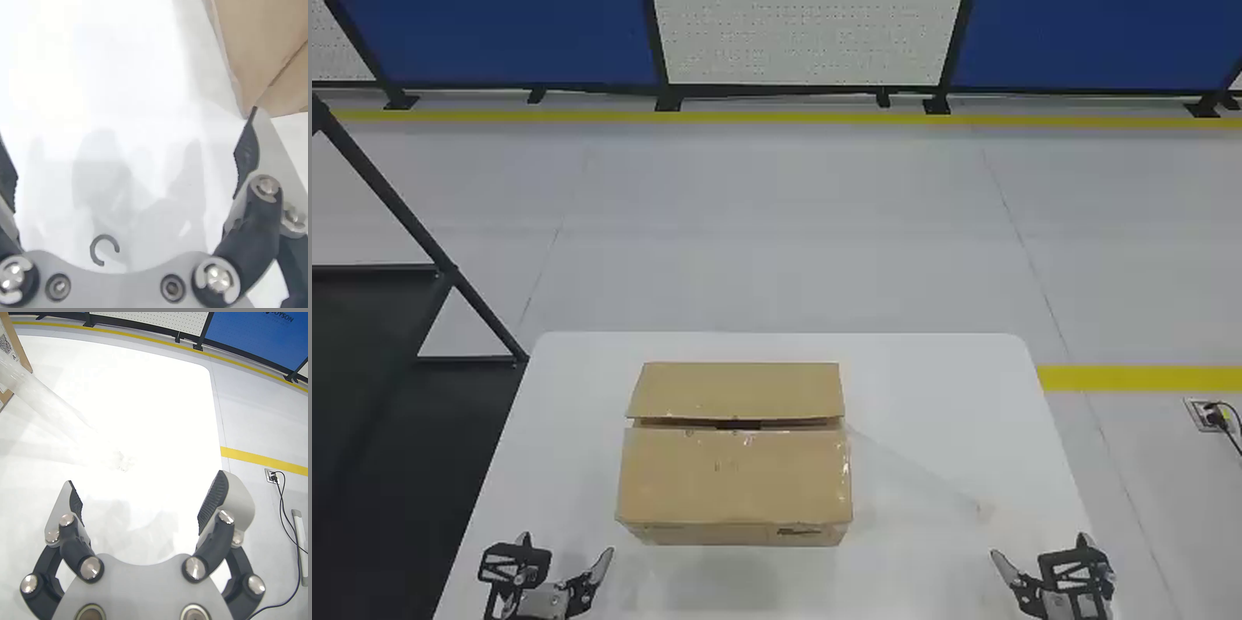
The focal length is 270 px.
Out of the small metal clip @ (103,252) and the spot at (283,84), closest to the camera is the spot at (283,84).
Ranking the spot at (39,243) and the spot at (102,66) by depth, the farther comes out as the spot at (102,66).
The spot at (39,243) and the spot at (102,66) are 13.7 cm apart.
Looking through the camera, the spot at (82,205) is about 18.9 cm away.
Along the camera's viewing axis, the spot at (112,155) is 19.7 cm out.
